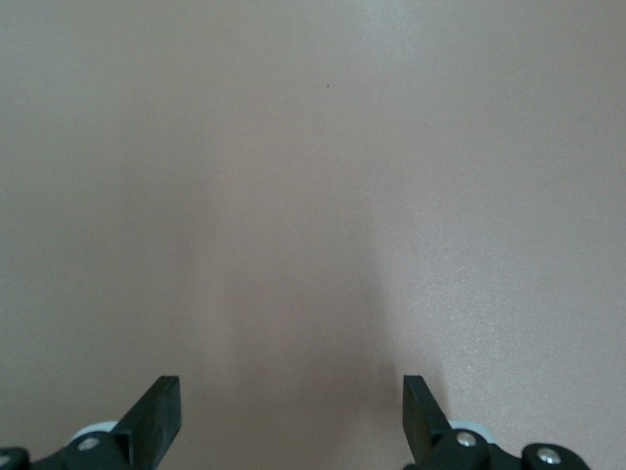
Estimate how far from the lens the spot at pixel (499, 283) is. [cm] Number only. 18.0
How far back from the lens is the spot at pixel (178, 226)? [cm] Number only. 21.3
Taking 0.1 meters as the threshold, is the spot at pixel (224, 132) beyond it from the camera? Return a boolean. True
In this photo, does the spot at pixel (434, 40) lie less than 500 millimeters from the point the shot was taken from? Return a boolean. True
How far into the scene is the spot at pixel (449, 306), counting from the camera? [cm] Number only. 18.2
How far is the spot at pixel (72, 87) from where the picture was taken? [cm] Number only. 24.5
